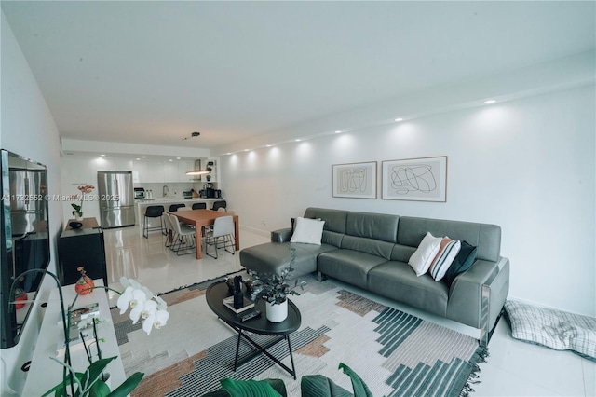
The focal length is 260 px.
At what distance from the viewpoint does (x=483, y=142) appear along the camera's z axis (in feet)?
9.74

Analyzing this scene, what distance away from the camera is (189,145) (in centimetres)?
714

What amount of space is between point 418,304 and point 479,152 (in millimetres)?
1892

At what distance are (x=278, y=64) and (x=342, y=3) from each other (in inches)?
36.3

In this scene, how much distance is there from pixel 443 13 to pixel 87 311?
3094 mm

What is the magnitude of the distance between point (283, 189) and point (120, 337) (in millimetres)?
3887

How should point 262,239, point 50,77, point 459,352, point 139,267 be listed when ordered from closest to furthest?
point 459,352
point 50,77
point 139,267
point 262,239

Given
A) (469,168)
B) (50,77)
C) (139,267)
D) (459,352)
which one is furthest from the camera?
(139,267)

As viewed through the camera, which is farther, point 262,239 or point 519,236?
point 262,239

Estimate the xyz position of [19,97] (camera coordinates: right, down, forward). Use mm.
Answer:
(-1965, -712, 1812)

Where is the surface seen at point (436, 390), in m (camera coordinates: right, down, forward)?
(0.95, 1.31, 1.76)

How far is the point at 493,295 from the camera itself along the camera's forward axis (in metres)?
2.24

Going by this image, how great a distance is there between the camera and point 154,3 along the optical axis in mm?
1538

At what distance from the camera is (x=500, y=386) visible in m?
1.78

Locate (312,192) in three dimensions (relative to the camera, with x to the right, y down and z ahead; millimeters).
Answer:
(282, -118, 5031)

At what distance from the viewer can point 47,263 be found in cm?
202

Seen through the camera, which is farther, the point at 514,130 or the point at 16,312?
the point at 514,130

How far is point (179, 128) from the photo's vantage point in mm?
4832

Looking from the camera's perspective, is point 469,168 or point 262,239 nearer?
point 469,168

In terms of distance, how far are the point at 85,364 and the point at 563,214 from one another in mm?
3958

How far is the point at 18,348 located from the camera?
1.32 metres

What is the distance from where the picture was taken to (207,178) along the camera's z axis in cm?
826

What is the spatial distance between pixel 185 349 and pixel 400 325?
1970mm
